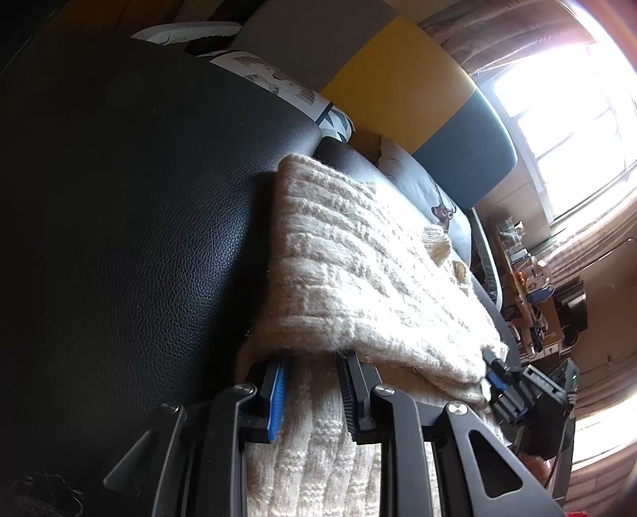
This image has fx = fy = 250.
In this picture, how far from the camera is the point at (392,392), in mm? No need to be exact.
78 mm

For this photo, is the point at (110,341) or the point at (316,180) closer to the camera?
the point at (110,341)

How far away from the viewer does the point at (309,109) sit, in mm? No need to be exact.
500 mm

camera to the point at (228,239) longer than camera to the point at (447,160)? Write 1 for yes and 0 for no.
0

